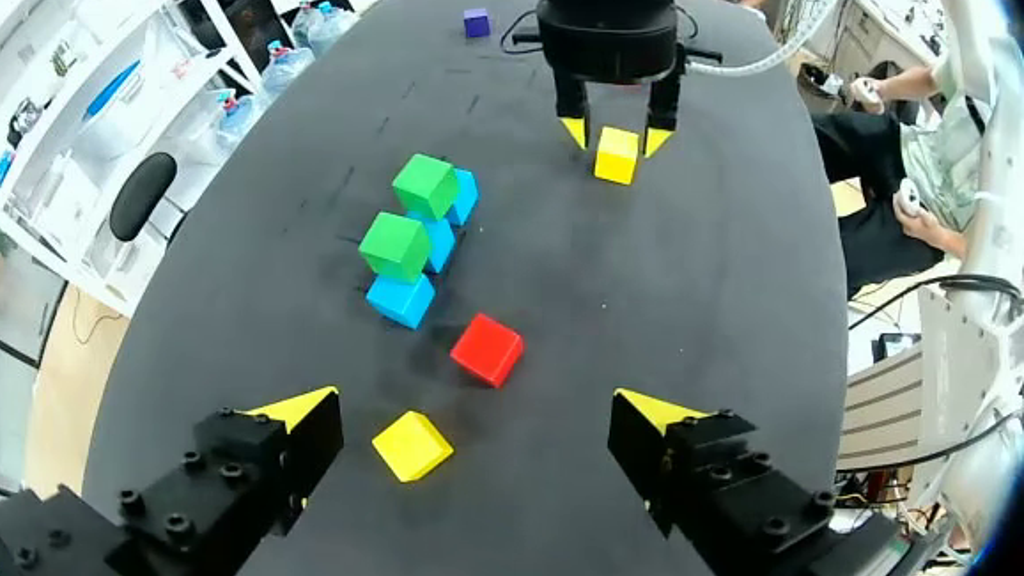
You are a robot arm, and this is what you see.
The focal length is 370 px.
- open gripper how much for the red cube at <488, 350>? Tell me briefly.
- Looks like 3.4 cm.
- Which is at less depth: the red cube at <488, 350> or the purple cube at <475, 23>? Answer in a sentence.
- I'd say the red cube.
